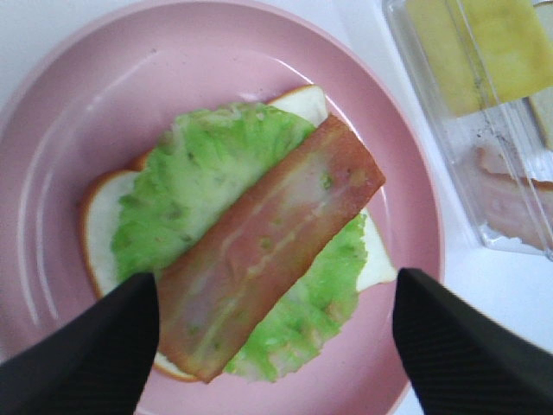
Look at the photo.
how much further does the gripper need to advance to be level with the strip at column 221, row 287
Reply in plain English.
Answer:
4.3 centimetres in the pointing direction.
How far should the hand move laterally to line up with the strip at column 221, row 287? Reply in plain English.
Answer:
That's 2.0 centimetres left.
